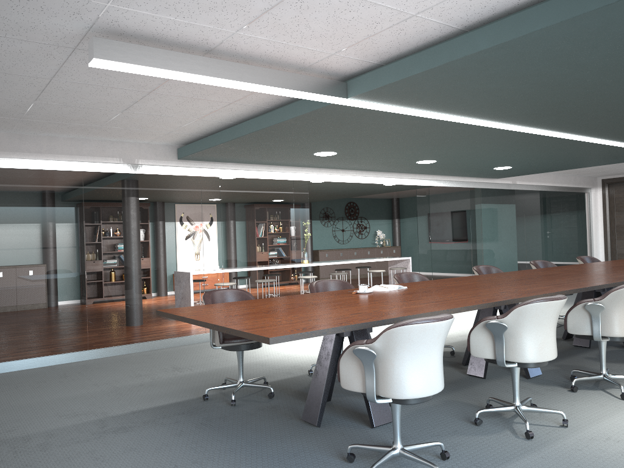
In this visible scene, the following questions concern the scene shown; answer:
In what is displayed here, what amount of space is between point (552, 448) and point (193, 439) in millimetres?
1944

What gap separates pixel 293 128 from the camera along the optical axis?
442 cm

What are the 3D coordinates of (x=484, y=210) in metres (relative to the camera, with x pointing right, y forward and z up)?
(2.92, 9.18, 0.40)

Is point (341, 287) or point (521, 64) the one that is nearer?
point (521, 64)

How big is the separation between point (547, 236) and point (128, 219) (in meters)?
7.91

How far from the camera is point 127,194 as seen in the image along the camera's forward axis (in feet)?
18.6

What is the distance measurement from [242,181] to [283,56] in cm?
341

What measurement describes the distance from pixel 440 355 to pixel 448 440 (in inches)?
29.4

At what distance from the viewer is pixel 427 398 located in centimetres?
248

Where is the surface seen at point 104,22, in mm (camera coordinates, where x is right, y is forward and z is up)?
(-993, 2586, 1011)

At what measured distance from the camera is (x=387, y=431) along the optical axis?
3108 millimetres

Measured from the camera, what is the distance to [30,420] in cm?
355

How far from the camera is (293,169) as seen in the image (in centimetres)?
679

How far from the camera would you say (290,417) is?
11.2 ft

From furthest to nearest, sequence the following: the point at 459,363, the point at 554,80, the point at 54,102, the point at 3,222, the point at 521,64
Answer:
the point at 3,222 > the point at 459,363 > the point at 54,102 > the point at 554,80 > the point at 521,64

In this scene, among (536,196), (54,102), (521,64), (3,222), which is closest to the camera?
(521,64)

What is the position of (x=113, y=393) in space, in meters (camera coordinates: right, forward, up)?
(-1.51, 4.12, -1.22)

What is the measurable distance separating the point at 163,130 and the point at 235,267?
1.93 m

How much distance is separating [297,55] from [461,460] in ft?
7.74

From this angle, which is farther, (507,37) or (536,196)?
(536,196)

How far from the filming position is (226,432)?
318 cm

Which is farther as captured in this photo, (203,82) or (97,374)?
(97,374)

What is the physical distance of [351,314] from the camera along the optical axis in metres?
2.94
